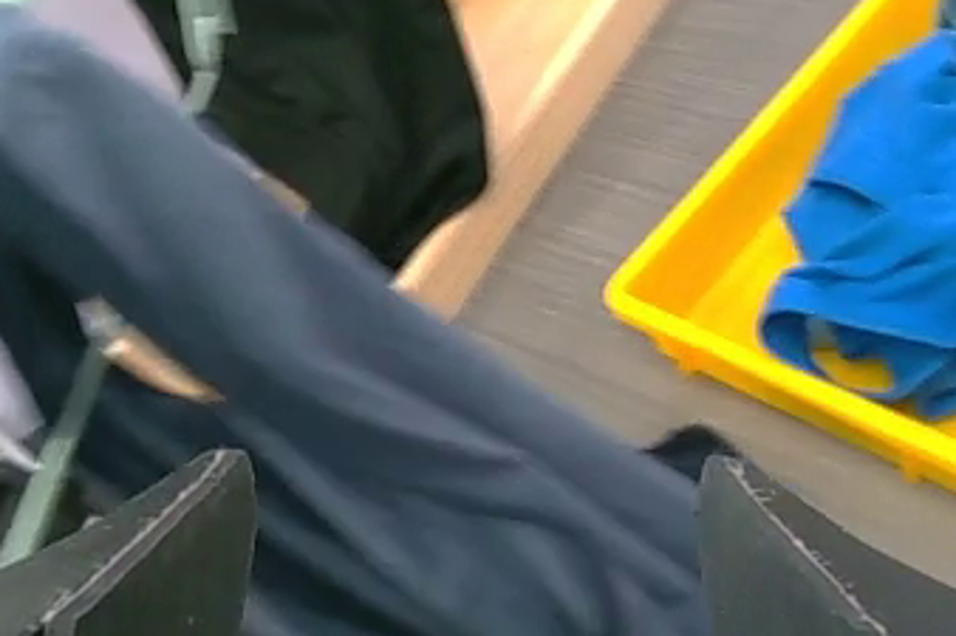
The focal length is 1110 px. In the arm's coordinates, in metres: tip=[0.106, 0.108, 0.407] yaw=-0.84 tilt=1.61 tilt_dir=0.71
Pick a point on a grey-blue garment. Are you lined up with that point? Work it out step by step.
Grey-blue garment: at (476, 561)
Spot straight below the gripper: below the image
Gap right in the image ~ -0.073 m
Gap up in the image ~ 0.096 m
Image right, in the arm's axes = (cos(yaw), sin(yaw)) = (cos(-0.84), sin(-0.84)) = (0.667, -0.745)
Image up, in the arm's axes = (-sin(yaw), cos(yaw)) = (0.745, 0.667)
Move = gap right * image right + gap up * image up = -0.073 * (0.667, -0.745) + 0.096 * (0.745, 0.667) = (0.023, 0.118) m
New position = tip + move = (0.106, 0.108) + (0.023, 0.118) = (0.129, 0.226) m
Distance to move = sqrt(0.023**2 + 0.118**2) = 0.120 m
Lined up (within 0.02 m)? 0.120 >= 0.02, so no
